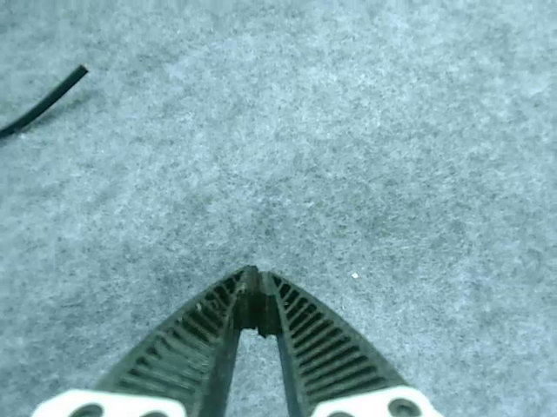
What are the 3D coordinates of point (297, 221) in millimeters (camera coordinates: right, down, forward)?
(2, 5, 156)

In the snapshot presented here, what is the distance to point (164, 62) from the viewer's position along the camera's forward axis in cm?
17.5

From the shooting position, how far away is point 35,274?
145 millimetres

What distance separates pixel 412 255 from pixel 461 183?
0.038m

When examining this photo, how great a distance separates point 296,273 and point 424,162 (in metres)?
0.071

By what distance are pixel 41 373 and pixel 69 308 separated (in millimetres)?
23

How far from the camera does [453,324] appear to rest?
0.147 m

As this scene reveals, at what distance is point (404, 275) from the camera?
0.497 ft

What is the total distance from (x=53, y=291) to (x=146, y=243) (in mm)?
36

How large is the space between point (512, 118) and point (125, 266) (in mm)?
172

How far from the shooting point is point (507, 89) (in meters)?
0.178

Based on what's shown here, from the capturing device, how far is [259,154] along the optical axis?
0.163 meters

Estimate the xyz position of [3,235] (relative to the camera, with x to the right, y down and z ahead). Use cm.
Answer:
(-10.9, 1.0, 14.9)

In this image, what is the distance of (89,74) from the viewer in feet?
0.564

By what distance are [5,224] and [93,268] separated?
3.9cm

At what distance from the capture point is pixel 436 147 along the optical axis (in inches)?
6.61

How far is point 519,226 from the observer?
0.159 metres

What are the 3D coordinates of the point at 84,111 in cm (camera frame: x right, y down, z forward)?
(-8.7, -4.1, 16.6)

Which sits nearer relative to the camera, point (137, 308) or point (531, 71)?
point (137, 308)
